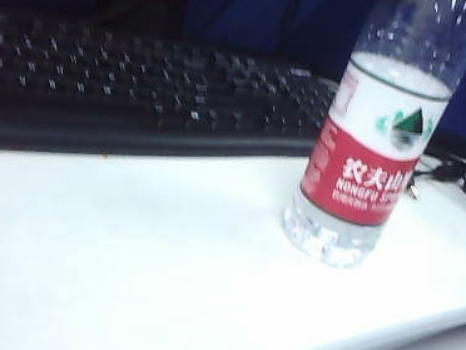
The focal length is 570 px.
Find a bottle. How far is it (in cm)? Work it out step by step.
Pixel: (414, 47)
Opposite edges: (351, 55), (447, 103)
Size in pixels = √((447 - 351)² + (103 - 55)²) = 107 px
True size ≈ 6.0 cm
Distance from the camera = focal length × true size / size in pixels = 570 × 6.0 / 107 = 32.0 cm
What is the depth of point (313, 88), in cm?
59.4
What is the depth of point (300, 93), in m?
0.564
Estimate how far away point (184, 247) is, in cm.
32.5
